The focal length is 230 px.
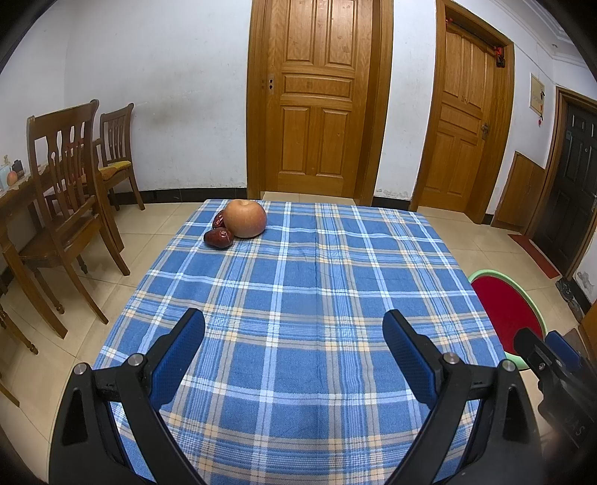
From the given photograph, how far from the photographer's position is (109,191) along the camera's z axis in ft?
5.082

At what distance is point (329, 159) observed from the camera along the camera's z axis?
177.0 cm

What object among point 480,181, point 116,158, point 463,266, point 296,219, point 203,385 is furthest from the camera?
point 480,181

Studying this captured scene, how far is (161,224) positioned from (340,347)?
1.665 meters

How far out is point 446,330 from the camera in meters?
0.248

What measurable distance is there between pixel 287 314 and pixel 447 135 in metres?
2.153

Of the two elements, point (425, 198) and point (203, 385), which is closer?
point (203, 385)

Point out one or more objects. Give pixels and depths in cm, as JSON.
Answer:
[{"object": "blue plaid tablecloth", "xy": [299, 284], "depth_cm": 31.7}, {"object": "apple", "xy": [245, 218], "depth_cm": 37.1}]

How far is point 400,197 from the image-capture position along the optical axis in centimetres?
172.4

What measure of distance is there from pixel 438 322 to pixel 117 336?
0.429 meters

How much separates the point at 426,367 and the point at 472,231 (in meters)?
2.284

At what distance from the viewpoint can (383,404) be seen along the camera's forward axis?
17.8 cm

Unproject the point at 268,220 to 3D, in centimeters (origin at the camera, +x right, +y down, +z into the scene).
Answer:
(-5.5, -5.3, 45.6)

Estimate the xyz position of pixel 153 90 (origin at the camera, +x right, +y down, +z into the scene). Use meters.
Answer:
(-1.075, -1.178, 1.172)

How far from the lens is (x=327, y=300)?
0.969 feet

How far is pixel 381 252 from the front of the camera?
387mm

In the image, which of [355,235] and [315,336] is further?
[355,235]

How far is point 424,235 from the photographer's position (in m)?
0.438
